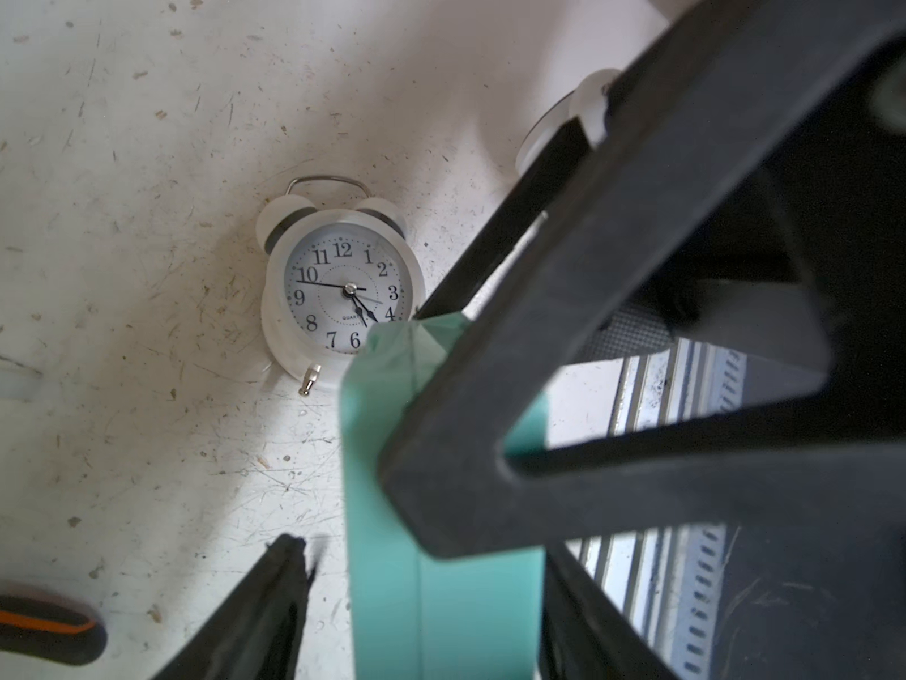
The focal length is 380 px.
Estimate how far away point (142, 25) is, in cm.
22.0
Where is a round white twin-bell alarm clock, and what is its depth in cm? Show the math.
Position in the image: (343, 272)
Opposite edges: (262, 297), (414, 255)
Size in the image = √((414 − 262)² + (297 − 255)²) = 158 px
Physical size ≈ 7.9 cm
Distance from the camera = focal length × physical size ÷ size in the image = 380 × 7.9 ÷ 158 = 19.0 cm
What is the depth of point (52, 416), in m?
0.18
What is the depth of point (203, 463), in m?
0.19
